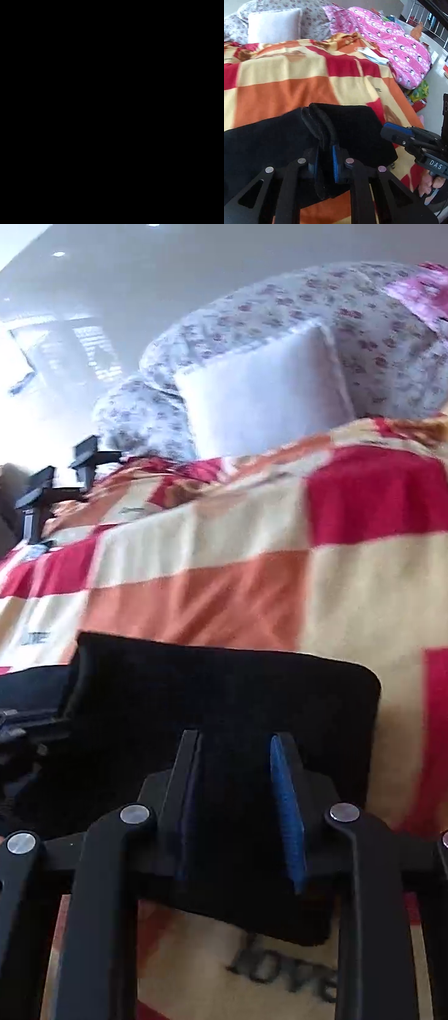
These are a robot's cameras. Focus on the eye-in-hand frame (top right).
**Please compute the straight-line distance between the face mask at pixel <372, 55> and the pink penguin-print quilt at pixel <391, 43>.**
About 17.2 inches

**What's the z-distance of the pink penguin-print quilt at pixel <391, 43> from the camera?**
About 26.9 inches

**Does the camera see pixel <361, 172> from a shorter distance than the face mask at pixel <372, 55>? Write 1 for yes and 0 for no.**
1

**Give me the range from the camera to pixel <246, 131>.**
About 4.7 inches

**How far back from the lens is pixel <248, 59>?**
About 15.4 inches

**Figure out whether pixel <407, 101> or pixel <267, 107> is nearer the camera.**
Pixel <267, 107>

